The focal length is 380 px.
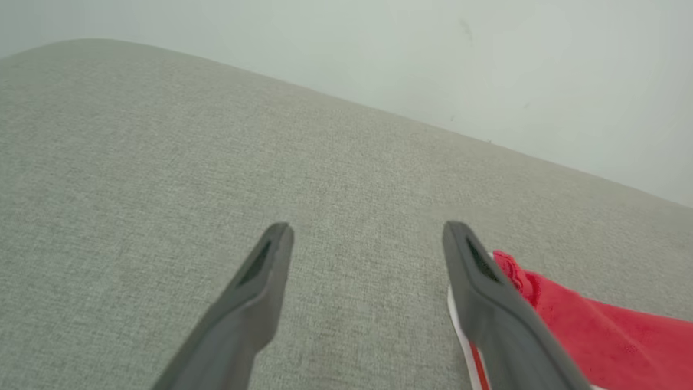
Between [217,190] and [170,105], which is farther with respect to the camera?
[170,105]

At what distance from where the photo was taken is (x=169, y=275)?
17.8cm

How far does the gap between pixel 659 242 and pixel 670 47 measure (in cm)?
46.7

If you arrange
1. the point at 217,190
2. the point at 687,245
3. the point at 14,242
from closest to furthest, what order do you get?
the point at 14,242, the point at 217,190, the point at 687,245

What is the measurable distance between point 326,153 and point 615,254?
0.775 ft

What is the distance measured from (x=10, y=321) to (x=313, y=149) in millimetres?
195

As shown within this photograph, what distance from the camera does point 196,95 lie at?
0.32m

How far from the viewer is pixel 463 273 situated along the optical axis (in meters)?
0.08

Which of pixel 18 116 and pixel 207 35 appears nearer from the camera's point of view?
pixel 18 116

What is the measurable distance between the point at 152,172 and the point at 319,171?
0.11 m

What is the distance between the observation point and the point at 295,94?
0.39 metres

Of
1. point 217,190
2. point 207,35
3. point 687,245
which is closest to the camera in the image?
point 217,190

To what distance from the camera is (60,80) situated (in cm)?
29.5

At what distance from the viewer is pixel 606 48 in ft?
1.95

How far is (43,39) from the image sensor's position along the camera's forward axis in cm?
65.4

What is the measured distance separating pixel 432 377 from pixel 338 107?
0.895 feet

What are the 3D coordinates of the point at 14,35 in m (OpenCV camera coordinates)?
(-0.602, -0.288, 0.656)

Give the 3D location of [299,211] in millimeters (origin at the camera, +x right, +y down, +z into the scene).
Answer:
(-29, 10, 229)

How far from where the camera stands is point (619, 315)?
0.694 ft

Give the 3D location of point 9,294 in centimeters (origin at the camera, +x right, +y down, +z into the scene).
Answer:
(-13.8, 4.1, 15.3)

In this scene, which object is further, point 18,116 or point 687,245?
point 687,245

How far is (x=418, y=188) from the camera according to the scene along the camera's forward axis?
0.907 ft

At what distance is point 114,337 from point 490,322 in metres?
0.15
